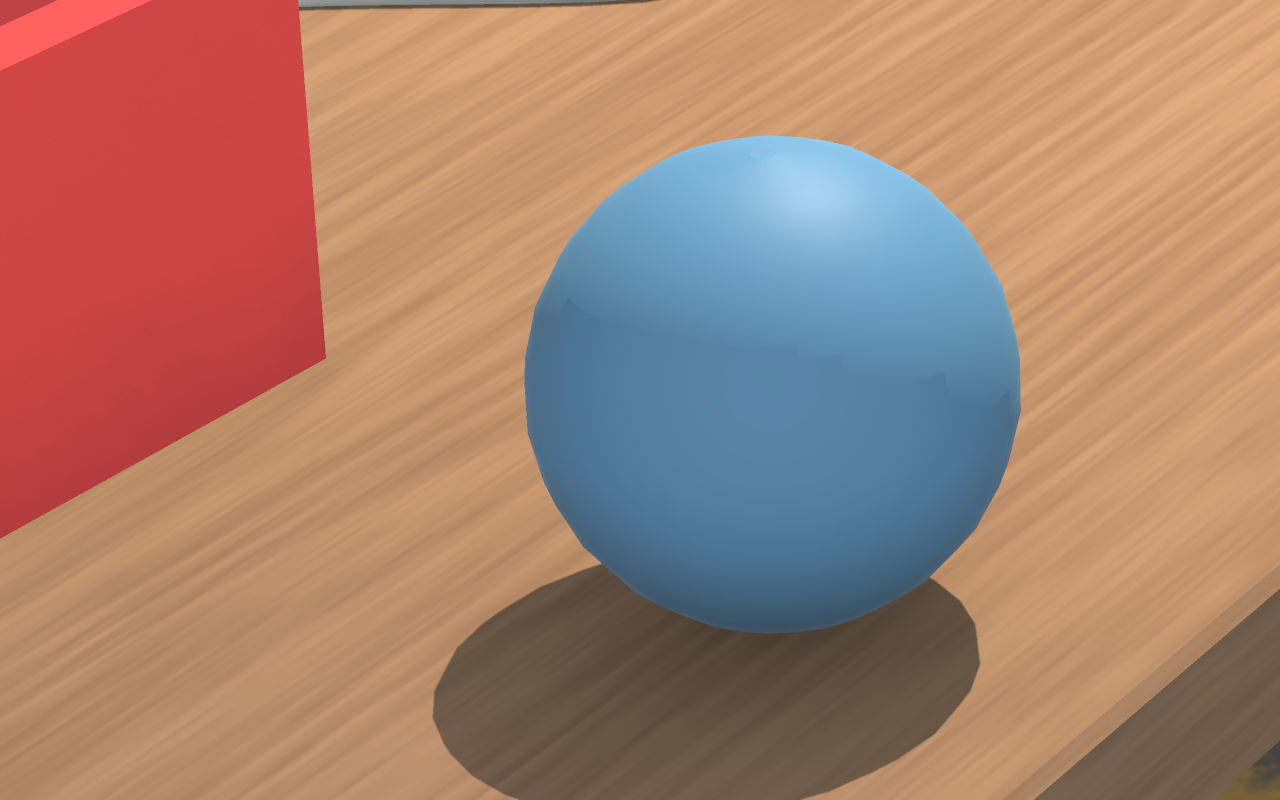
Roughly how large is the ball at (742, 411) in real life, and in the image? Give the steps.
Real size ≈ 7.2 cm
Edges: (596, 558), (946, 208)
Size in pixels = √((946 - 596)² + (558 - 208)²) = 495 px
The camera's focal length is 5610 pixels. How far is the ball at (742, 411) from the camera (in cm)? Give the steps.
Depth = focal length × real size / size in pixels = 5610 × 7.2 / 495 = 81.6 cm
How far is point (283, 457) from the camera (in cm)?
89.9
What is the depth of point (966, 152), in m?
1.001
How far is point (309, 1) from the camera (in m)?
1.081
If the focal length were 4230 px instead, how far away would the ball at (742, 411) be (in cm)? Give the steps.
Depth = focal length × real size / size in pixels = 4230 × 7.2 / 495 = 61.5 cm
